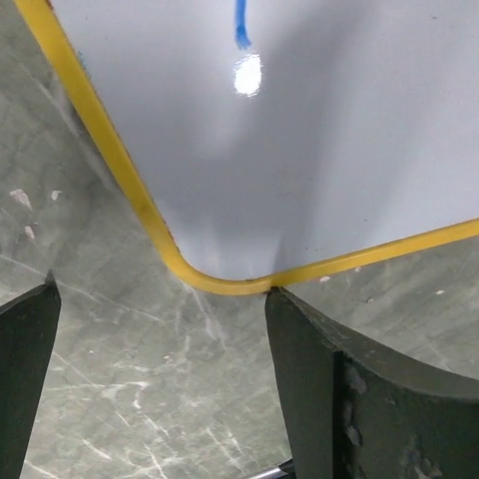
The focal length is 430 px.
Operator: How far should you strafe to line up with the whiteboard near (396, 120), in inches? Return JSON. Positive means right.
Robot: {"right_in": 2.4}
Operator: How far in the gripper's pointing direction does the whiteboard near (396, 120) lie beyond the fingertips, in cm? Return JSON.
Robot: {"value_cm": 1.1}
